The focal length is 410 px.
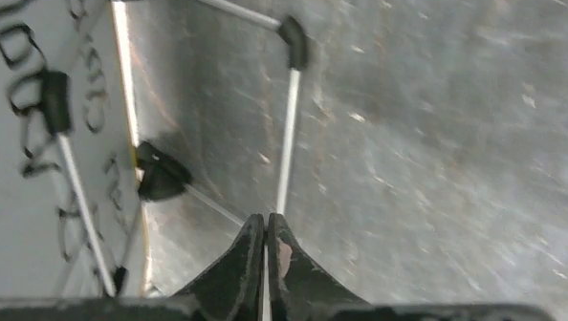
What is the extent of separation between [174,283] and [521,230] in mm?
387

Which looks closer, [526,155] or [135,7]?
[526,155]

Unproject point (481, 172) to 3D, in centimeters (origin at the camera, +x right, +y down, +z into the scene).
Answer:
(8.0, 0.5, 17.0)

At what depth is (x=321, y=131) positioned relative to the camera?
0.221m

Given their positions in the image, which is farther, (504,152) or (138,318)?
(504,152)

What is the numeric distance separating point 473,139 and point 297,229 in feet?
0.435

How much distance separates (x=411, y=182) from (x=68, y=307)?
0.586 feet

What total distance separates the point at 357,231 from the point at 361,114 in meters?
0.071

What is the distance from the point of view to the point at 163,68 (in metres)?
0.298

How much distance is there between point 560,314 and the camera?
6.75 inches

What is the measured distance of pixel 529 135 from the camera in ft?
0.500

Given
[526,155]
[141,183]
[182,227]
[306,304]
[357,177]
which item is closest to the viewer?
[306,304]

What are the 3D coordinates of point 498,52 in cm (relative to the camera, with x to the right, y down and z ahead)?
(7.6, -3.8, 14.9)

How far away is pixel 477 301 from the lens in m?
0.197

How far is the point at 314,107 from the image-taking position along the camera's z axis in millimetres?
217

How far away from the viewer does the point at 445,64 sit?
163mm

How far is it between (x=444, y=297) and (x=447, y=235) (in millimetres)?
39

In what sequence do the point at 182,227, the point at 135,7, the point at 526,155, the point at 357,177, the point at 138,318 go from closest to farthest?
the point at 138,318 → the point at 526,155 → the point at 357,177 → the point at 135,7 → the point at 182,227

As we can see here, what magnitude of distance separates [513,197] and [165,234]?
34.0cm

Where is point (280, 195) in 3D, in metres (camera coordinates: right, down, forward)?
(-0.002, 0.022, 0.266)

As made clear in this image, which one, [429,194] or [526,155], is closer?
[526,155]

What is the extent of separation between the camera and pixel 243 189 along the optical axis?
291mm

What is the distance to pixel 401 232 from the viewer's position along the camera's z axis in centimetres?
21.1
